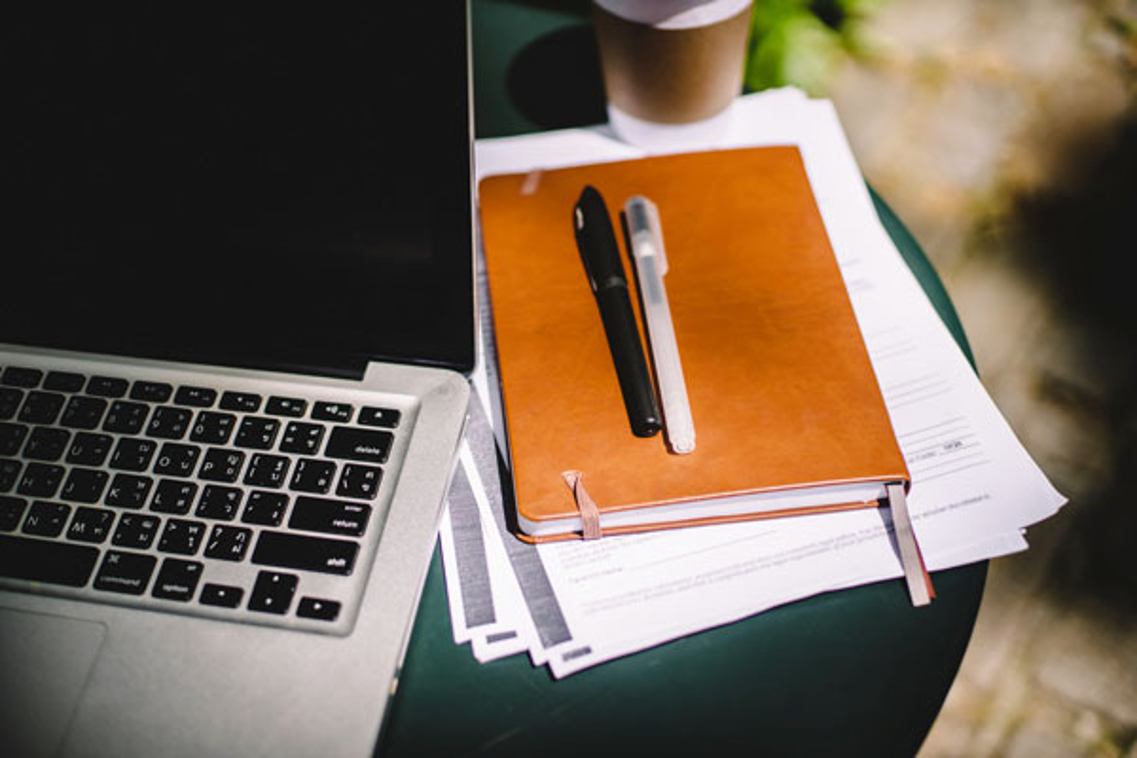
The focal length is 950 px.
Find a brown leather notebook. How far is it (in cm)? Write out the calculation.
Position in the image: (726, 349)
Edge pixels: (484, 220), (901, 489)
Apparent span = √((901 - 484)² + (489 - 220)²) = 496 px
Real span ≈ 21.4 cm
Distance = focal length · real span / apparent span = 950 · 21.4 / 496 = 41.0 cm
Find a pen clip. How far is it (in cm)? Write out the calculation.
Position in the image: (645, 230)
Edge pixels: (633, 196), (660, 275)
Apparent span = √((660 - 633)² + (275 - 196)²) = 83 px
Real span ≈ 3.8 cm
Distance = focal length · real span / apparent span = 950 · 3.8 / 83 = 43.5 cm
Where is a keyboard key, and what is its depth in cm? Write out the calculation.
Position in the image: (306, 552)
Edge pixels: (254, 548), (355, 558)
Apparent span = √((355 - 254)² + (558 - 548)²) = 101 px
Real span ≈ 3.8 cm
Distance = focal length · real span / apparent span = 950 · 3.8 / 101 = 35.7 cm
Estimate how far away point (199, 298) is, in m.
0.398
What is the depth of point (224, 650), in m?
0.348
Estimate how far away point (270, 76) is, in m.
0.341
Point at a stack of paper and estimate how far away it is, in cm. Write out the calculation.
Position in the image: (776, 550)
Edge pixels: (457, 635), (940, 328)
Apparent span = √((940 - 457)² + (635 - 328)²) = 572 px
Real span ≈ 23.4 cm
Distance = focal length · real span / apparent span = 950 · 23.4 / 572 = 38.9 cm
